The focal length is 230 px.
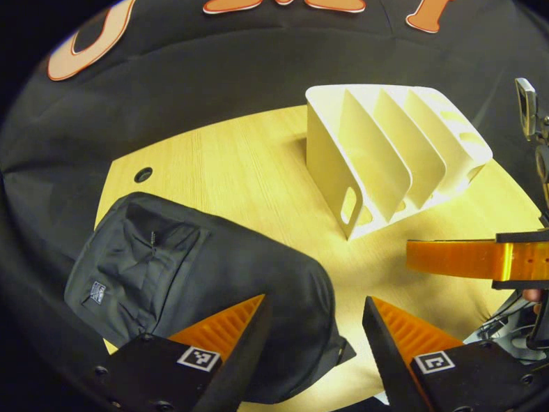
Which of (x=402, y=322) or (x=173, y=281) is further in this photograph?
(x=173, y=281)

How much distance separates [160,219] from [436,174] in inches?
19.06

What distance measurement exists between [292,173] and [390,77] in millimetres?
498

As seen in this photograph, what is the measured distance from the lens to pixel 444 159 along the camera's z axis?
34.1 centimetres

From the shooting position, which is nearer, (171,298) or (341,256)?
(171,298)

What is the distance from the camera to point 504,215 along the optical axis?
0.344 meters

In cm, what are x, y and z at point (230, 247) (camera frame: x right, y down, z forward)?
(-6.8, 7.1, 33.2)

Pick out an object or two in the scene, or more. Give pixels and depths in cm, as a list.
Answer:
- wooden table (248,162): 49.9 cm
- black schoolbag (185,281): 29.5 cm
- white bookshelf (391,152): 29.5 cm

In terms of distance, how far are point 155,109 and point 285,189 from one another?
439 millimetres

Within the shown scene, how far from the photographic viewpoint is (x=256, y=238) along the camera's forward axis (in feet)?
1.136

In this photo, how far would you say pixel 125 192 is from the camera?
488 millimetres

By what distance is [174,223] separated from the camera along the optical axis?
1.151ft

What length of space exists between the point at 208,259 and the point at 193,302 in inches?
3.08

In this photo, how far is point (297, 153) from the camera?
1.663ft

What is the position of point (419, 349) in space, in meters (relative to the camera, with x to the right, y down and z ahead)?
(0.061, 0.074, 0.064)

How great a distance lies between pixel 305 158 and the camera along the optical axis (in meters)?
0.495

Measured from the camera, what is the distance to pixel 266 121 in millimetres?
604

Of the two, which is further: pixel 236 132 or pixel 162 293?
pixel 236 132
